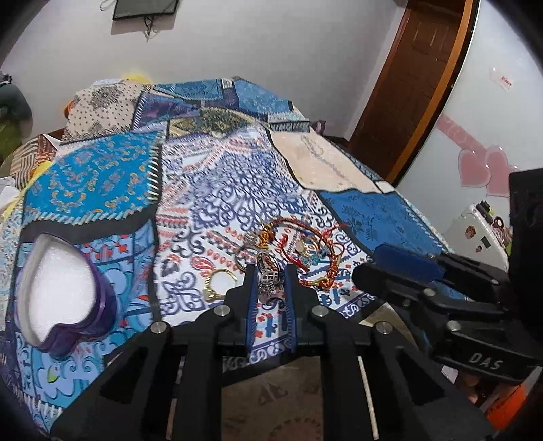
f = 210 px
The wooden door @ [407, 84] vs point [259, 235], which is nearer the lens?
point [259, 235]

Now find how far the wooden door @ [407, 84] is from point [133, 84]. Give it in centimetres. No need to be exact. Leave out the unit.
194

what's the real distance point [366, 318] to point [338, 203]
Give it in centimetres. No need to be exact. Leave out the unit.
13

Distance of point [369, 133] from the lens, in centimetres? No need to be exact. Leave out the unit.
179

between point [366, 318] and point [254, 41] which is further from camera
point [254, 41]

